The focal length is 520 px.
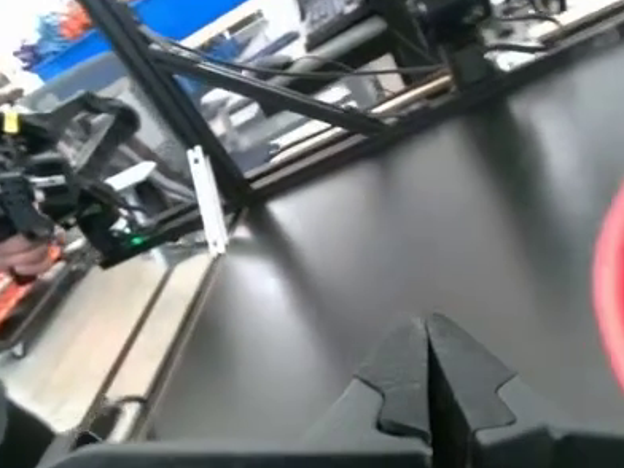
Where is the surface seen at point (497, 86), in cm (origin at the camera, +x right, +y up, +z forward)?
(20.8, 16.5, 56.6)

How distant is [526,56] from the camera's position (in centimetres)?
55.6

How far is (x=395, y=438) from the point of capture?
5.7 cm

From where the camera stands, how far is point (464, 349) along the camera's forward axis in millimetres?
83

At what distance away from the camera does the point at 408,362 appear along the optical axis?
78 mm

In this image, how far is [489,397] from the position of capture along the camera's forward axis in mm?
66

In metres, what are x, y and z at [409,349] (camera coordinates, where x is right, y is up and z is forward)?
(0.016, -0.019, 0.083)

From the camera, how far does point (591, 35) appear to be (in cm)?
53.8

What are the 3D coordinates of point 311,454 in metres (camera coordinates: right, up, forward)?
(0.000, -0.015, 0.035)

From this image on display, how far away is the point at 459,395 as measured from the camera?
0.220ft

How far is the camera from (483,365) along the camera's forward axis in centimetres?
7.6

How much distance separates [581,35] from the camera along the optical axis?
0.540 meters

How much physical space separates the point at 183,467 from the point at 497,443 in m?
0.036
